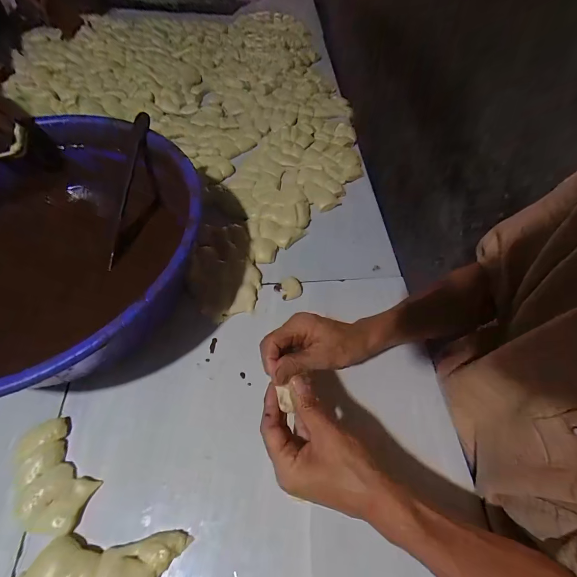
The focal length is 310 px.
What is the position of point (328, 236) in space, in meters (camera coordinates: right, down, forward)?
(0.082, -0.108, 0.639)

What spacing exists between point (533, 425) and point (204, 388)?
36.6 centimetres

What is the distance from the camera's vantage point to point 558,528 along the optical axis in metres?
0.250

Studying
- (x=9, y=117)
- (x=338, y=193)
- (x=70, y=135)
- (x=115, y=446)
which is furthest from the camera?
(x=338, y=193)

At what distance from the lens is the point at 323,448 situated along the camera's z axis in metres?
0.262

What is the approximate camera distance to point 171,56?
88.1 cm

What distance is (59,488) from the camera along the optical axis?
0.344m

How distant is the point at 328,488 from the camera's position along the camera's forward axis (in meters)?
0.250

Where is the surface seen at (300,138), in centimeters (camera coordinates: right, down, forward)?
(2.7, -34.0, 69.7)

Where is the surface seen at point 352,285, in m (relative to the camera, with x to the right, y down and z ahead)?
(0.106, -0.005, 0.507)

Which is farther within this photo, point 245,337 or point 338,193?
point 338,193

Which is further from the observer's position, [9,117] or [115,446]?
[9,117]

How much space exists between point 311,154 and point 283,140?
0.067 m

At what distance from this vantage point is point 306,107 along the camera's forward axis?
774 millimetres

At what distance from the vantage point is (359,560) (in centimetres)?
33.8

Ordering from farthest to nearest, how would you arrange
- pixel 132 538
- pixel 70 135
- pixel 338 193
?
pixel 338 193 → pixel 70 135 → pixel 132 538

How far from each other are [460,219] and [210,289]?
2.373ft

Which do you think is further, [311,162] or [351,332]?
[311,162]

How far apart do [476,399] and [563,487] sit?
0.346 ft

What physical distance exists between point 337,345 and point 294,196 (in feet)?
1.177

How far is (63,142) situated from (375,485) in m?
0.626

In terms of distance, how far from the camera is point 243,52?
2.868ft

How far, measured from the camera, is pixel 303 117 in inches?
29.18
